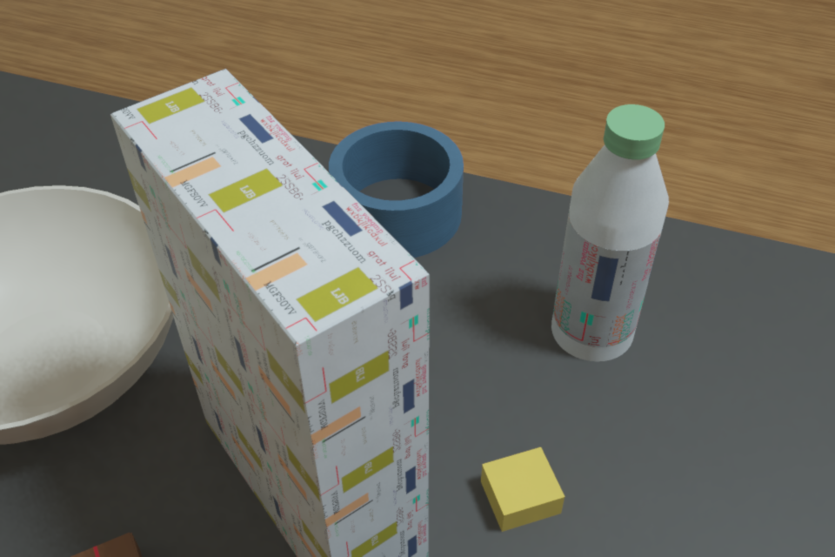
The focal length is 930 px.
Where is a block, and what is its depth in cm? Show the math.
Position in the image: (522, 489)
Edge pixels: (488, 499), (555, 478)
Size in pixels = sqrt((555 - 488)^2 + (499 - 478)^2) = 70 px
Physical size: about 3.9 cm
Depth = focal length * physical size / size in pixels = 930 * 3.9 / 70 = 51.8 cm
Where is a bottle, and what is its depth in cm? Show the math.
Position in the image: (611, 238)
Edge pixels: (567, 221), (657, 243)
Size in pixels = sqrt((657 - 567)^2 + (243 - 221)^2) = 93 px
Physical size: about 5.2 cm
Depth = focal length * physical size / size in pixels = 930 * 5.2 / 93 = 52.0 cm
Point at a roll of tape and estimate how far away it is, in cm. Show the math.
Position in the image: (410, 162)
Edge pixels: (362, 128), (459, 225)
Size in pixels = sqrt((459 - 362)^2 + (225 - 128)^2) = 137 px
Physical size: about 10.0 cm
Depth = focal length * physical size / size in pixels = 930 * 10.0 / 137 = 67.9 cm
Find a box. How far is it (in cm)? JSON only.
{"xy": [289, 319], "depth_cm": 31.8}
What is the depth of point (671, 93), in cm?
183.3
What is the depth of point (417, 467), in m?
0.423
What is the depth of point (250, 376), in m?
0.397
